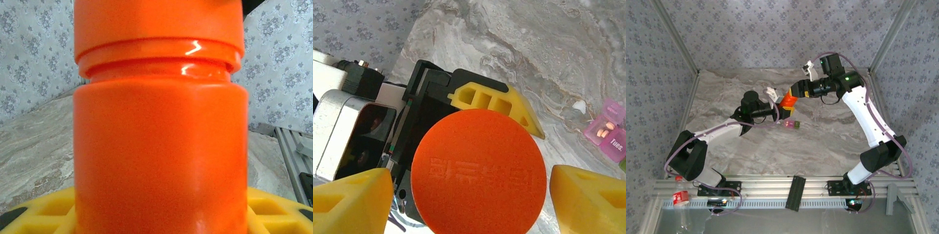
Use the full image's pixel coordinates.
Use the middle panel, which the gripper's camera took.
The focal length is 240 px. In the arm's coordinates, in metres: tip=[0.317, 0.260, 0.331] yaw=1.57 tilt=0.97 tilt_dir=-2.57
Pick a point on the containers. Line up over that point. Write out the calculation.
Containers: at (621, 145)
Spot straight below the gripper: (471, 177)
Offset right in the picture: about 0.016 m
Offset up in the picture: about 0.027 m
Picture right, in the arm's axes = (cos(yaw), sin(yaw)) = (cos(1.57), sin(1.57)) = (0.001, 1.000)
Picture up, in the arm's axes = (-sin(yaw), cos(yaw)) = (-1.000, 0.001)
Move = offset right * picture right + offset up * picture up = 0.016 * (0.001, 1.000) + 0.027 * (-1.000, 0.001) = (-0.027, 0.016) m
New position = tip + move = (0.317, 0.260) + (-0.027, 0.016) = (0.290, 0.276) m
Length of the move = sqrt((-0.027)^2 + 0.016^2) = 0.031 m
Lined up before moving (within 0.02 m)? 0.031 >= 0.02, so no
